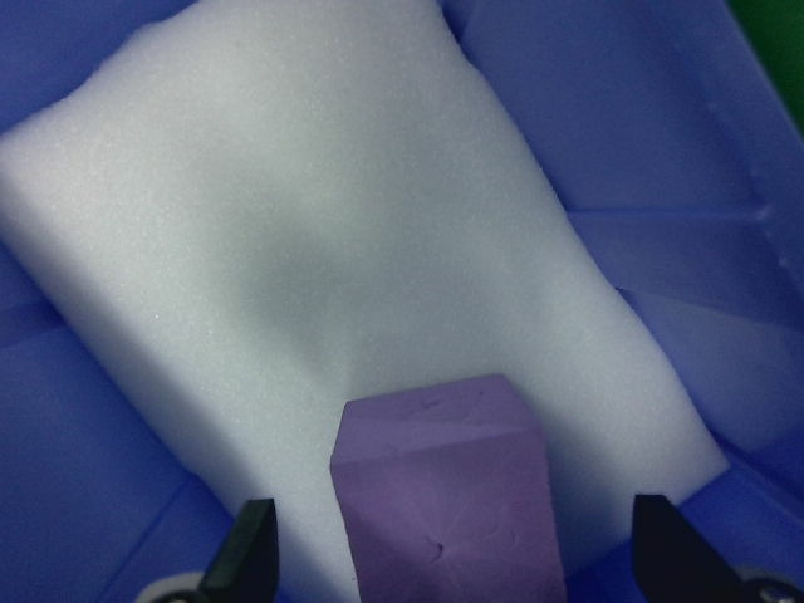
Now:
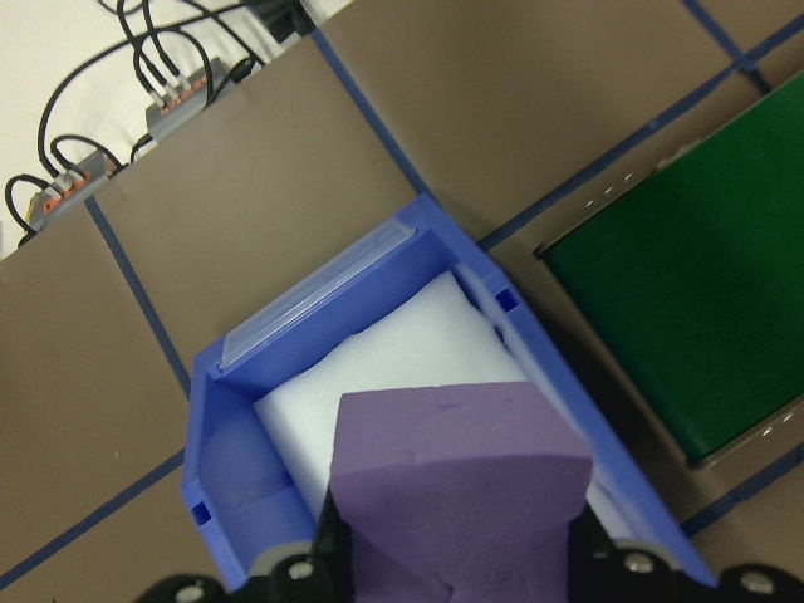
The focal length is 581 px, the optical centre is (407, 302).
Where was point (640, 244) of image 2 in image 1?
out of view
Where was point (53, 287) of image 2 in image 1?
out of view
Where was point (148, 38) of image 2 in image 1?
out of view
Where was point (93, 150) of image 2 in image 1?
out of view
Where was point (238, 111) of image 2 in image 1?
out of view
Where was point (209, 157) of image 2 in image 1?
out of view
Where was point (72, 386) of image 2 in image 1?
out of view
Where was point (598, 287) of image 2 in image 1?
out of view
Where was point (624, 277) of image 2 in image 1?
out of view
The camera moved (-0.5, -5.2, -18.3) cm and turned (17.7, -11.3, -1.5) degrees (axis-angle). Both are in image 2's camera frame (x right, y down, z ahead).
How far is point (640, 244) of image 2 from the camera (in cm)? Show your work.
Same point in image 1: out of view, so can't triangulate
Depth by eye: about 34.9 cm
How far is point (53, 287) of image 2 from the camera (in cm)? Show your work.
Same point in image 1: out of view, so can't triangulate
Depth by eye: about 50.1 cm
